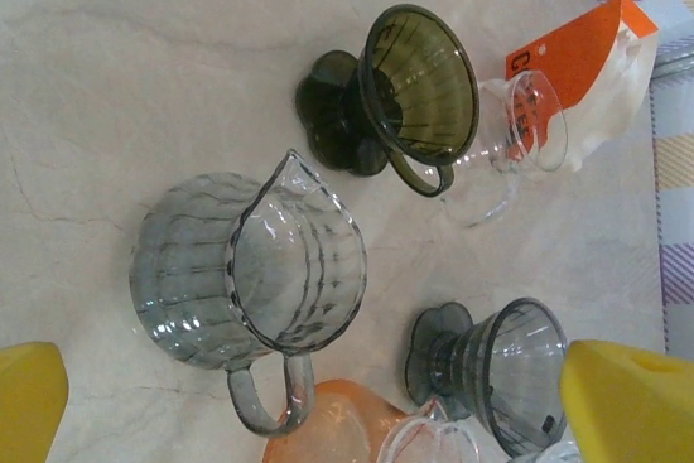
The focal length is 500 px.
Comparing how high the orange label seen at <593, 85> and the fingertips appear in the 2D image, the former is higher.
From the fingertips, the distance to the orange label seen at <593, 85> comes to 43.0 centimeters.
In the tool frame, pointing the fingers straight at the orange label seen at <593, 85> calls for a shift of 24.7 centimeters to the right and 4.0 centimeters down.
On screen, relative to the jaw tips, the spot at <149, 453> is lower.
